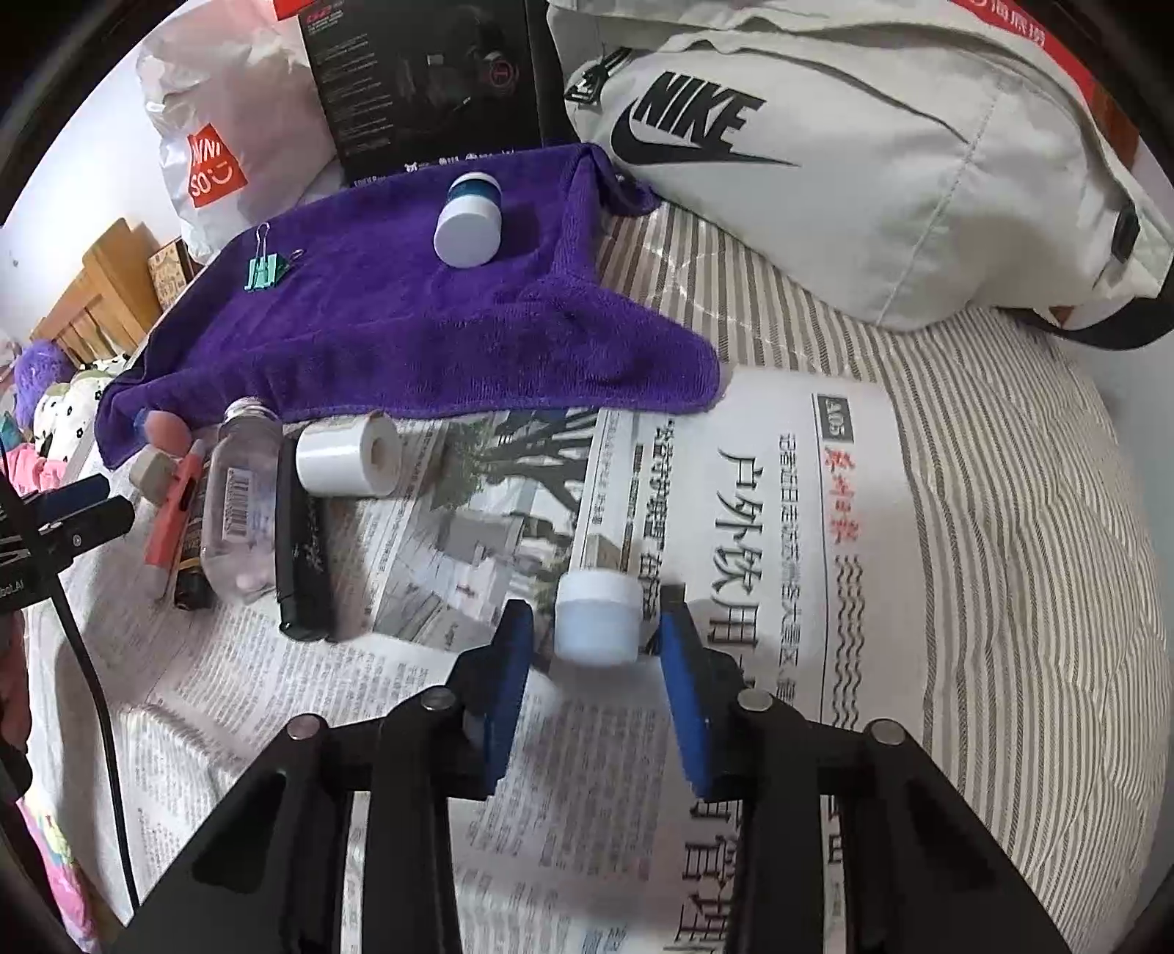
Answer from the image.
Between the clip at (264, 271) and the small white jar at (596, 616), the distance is 35.4cm.
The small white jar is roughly 2.2cm across.
